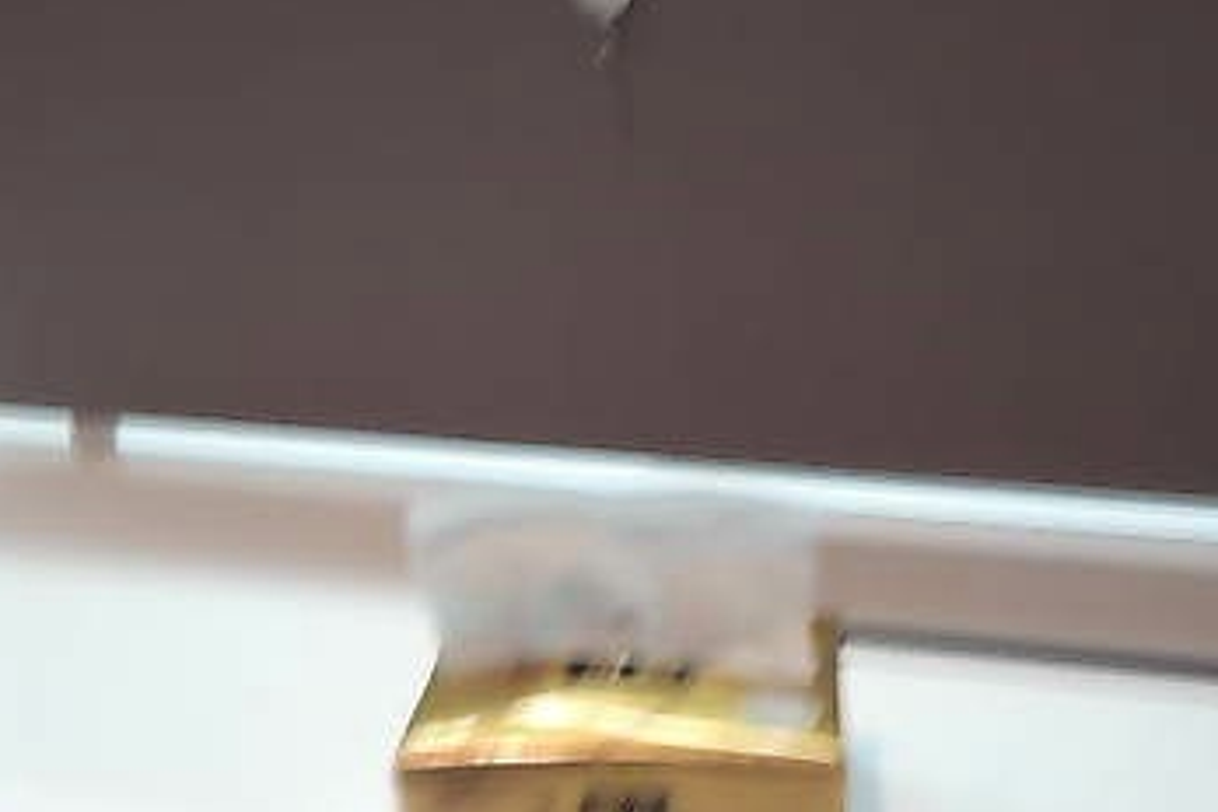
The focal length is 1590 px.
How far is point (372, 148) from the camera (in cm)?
74.7
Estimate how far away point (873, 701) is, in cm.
60.8
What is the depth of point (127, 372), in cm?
83.8
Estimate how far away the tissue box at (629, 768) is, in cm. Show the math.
Physical size: about 12.9 cm
Edges: (397, 768), (841, 768)
Apparent size = 841 - 397 = 444 px
Depth = focal length * physical size / apparent size = 1590 * 12.9 / 444 = 46.2 cm
